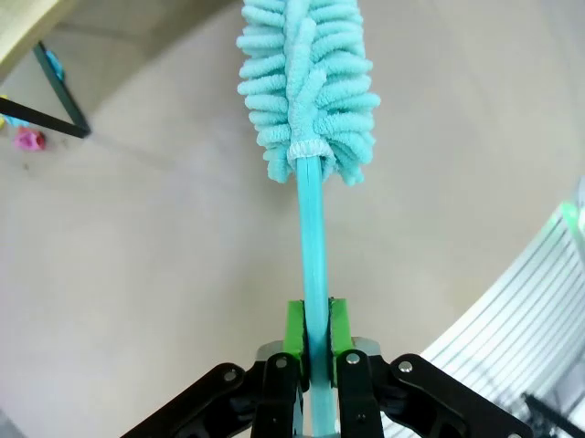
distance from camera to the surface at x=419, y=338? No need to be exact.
Roughly 0.33 m.
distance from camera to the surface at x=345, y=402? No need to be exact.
Roughly 0.08 m.
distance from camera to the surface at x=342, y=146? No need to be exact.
Roughly 0.13 m.
